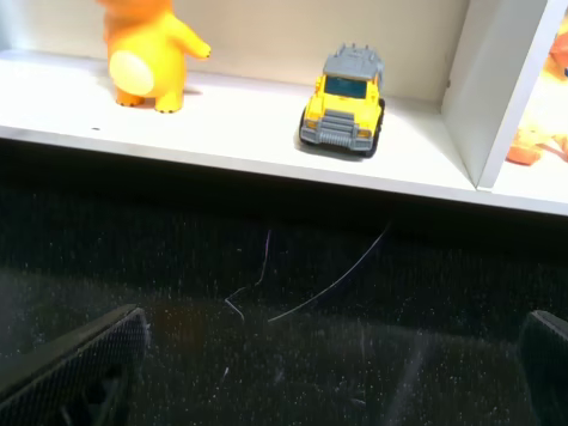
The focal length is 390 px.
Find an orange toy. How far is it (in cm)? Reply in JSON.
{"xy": [148, 37], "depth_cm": 31.9}
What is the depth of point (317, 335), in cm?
28.5
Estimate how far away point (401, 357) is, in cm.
27.7
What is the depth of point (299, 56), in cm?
44.4
